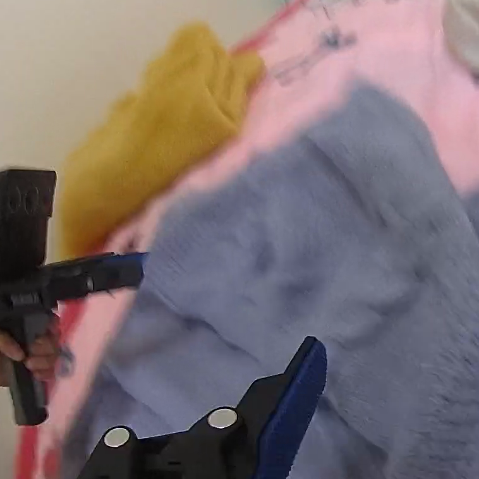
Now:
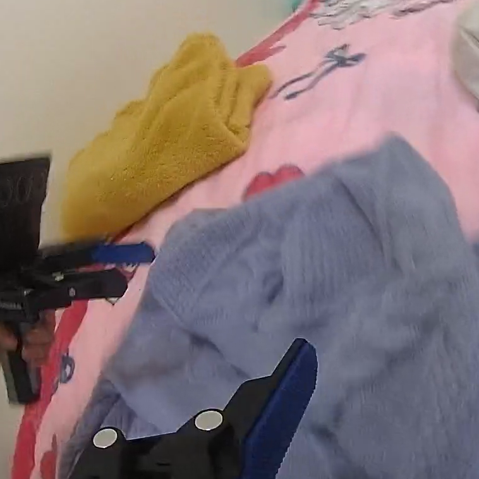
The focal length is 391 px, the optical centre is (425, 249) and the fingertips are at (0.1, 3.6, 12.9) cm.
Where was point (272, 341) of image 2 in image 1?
[264, 311]
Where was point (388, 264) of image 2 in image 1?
[374, 220]
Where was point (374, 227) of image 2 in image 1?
[351, 182]
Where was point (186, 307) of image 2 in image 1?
[181, 289]
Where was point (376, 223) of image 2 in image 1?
[352, 177]
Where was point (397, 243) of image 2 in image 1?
[376, 194]
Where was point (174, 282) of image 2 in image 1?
[168, 265]
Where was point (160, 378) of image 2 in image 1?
[155, 360]
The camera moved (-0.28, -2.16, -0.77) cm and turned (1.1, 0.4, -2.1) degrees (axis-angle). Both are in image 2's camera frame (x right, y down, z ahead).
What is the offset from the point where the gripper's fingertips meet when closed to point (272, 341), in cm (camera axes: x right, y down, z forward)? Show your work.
Match in image 1: (264, 311)
Lens distortion: too large to triangulate
Depth ≈ 23.6 cm
Right of the camera ≈ -10.0 cm
Down from the camera ≈ 6.0 cm
Offset = (right, down, depth) - fingertips = (-10.0, 6.0, 23.6) - (0.1, 3.6, 12.9) = (-10.1, 2.4, 10.7) cm
Between the fingers? no
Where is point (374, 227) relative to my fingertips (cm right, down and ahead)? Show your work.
Match in image 1: (351, 182)
Lens distortion: small
Without the rotation = (351, 182) rotated by (-1.1, -0.4, 2.1) degrees = (351, 187)
Parallax in y = 187 - 227 = -40 px
Pixels from centre = 187 - 249 = -62 px
Depth = (focal length * move down - pixels from centre * move ahead) / parallax = (391 * (-2.16) - (-62) * (-0.77)) / (-40) = (-844.56 - 47.74) / (-40) = -892.3 / (-40) = 22.3 cm
Right of the camera = (x - centre x) * depth / focal length = (374 - 425) * 22.3 / 391 = -2.9 cm
Down from the camera = (y - centre y) * depth / focal length = (227 - 249) * 22.3 / 391 = -1.3 cm
Offset = (right, down, depth) - fingertips = (-2.9, -1.3, 22.3) - (0.1, 3.6, 12.9) = (-3.0, -4.9, 9.4) cm
Between the fingers? no
